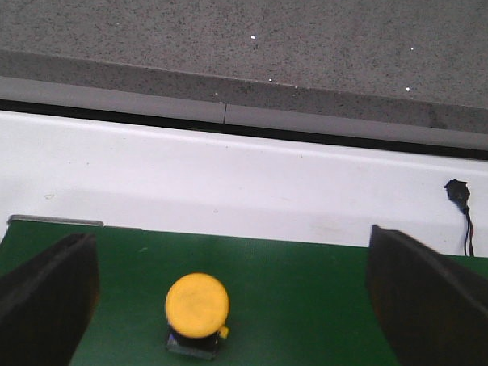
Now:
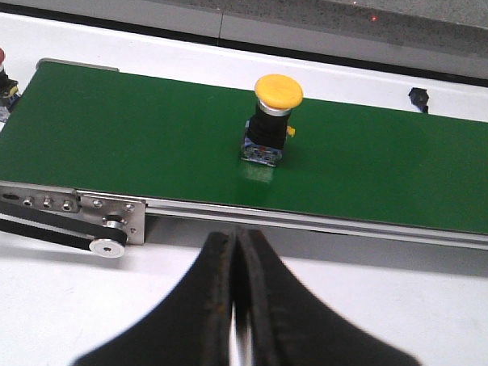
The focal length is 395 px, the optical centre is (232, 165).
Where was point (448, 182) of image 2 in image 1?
out of view
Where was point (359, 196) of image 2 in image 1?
out of view
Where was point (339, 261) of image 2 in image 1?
out of view
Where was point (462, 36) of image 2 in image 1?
out of view
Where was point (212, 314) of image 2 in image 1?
on the gripper
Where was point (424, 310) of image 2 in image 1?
out of view
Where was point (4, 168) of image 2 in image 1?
out of view
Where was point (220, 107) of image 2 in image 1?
[218, 271]
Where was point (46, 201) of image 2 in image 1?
out of view
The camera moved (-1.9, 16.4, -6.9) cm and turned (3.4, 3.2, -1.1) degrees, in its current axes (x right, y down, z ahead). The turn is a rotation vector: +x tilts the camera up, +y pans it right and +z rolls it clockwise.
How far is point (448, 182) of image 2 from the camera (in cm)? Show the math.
Match in image 1: out of view, so can't triangulate
Depth ~ 37.0 cm
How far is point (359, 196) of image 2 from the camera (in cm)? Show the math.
Match in image 1: out of view, so can't triangulate
Depth ~ 34.3 cm
